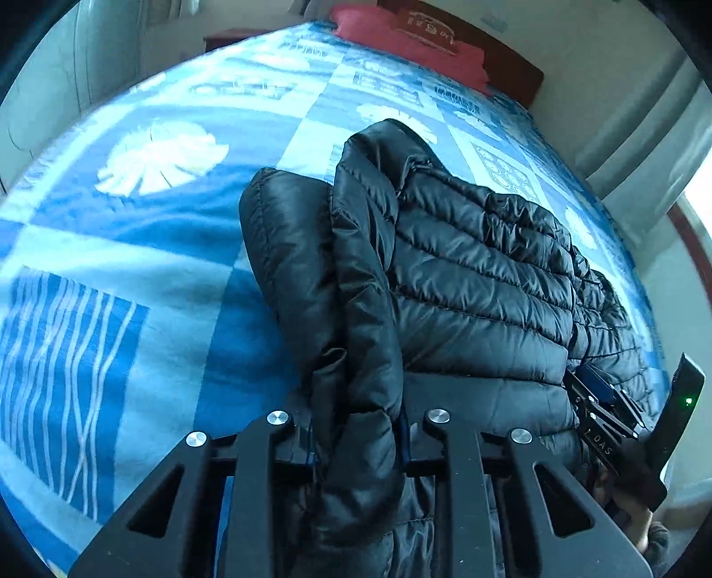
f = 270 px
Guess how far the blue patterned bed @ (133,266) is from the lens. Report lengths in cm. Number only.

13.5

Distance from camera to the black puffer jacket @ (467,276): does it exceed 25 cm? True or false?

false

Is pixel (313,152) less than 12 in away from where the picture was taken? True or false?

true

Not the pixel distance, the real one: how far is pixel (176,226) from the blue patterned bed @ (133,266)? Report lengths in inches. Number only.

1.7

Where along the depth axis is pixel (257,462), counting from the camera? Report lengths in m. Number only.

0.057

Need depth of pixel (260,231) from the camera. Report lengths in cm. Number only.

13.2

